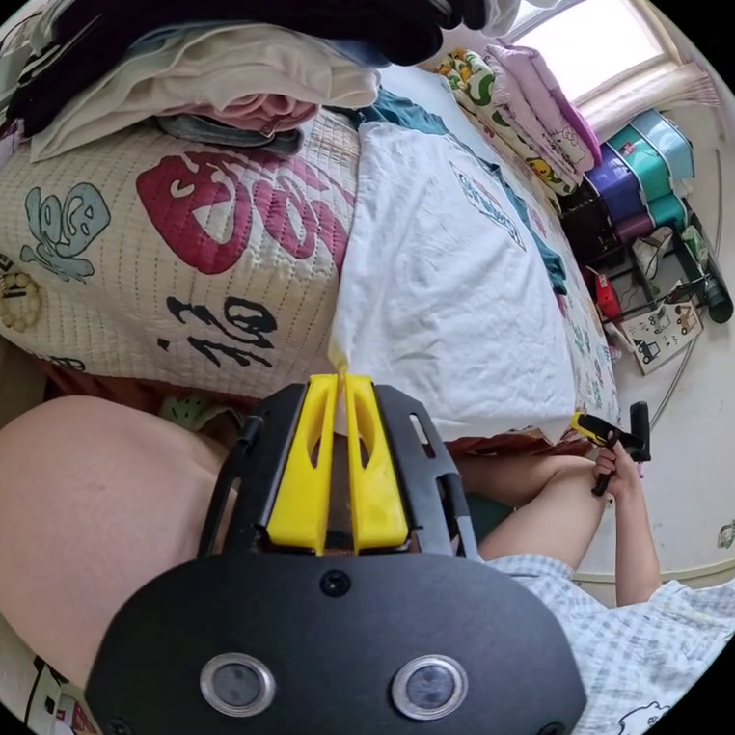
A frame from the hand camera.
### Range to the spot at pixel x=322, y=198? Roughly is fine.
260 millimeters

### Quick one: depth of the spot at pixel x=177, y=281? Roughly is fine.
186 millimeters

### Would you say the spot at pixel x=570, y=257 is behind the spot at pixel x=394, y=238, depth-wise, from the camera's view? True or false?
true

